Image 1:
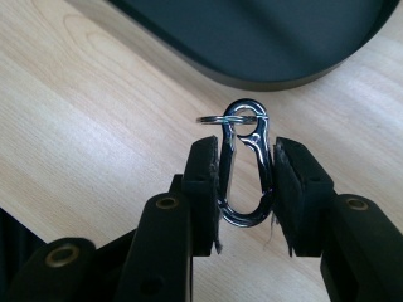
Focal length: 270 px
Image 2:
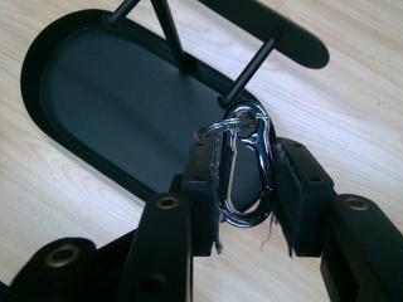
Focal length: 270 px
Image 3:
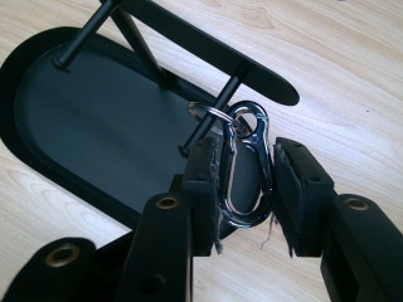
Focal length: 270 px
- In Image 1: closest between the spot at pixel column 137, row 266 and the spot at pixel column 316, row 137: the spot at pixel column 137, row 266
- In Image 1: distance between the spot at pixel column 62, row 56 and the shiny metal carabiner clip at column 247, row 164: 0.149 metres
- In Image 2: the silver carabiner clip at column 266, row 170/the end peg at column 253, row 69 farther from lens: the end peg
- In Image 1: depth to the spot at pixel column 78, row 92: 0.197 metres
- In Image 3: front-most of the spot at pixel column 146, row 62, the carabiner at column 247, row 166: the spot at pixel column 146, row 62
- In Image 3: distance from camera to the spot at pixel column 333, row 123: 0.291 metres
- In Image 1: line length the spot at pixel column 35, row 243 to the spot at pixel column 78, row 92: 0.117 metres
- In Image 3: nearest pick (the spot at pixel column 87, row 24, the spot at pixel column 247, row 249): the spot at pixel column 87, row 24
